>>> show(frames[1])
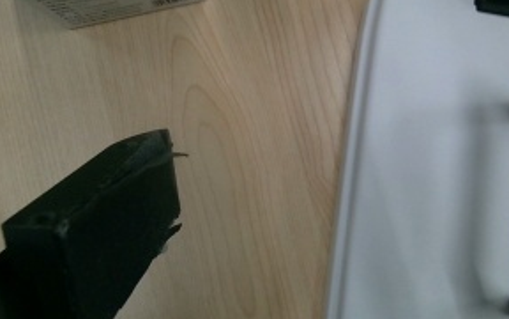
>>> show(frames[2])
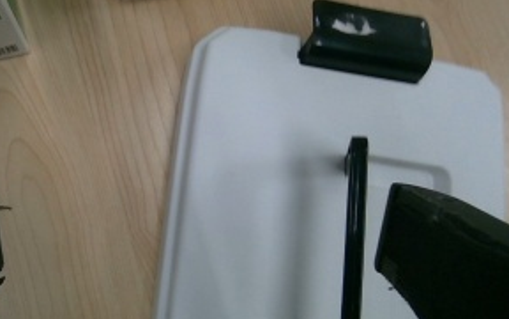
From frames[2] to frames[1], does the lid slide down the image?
no

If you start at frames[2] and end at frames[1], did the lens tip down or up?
down

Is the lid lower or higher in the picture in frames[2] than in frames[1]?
lower

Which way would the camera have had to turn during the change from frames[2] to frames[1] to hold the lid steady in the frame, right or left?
right

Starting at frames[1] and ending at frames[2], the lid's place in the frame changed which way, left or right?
left

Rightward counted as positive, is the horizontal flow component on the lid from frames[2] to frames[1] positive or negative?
positive

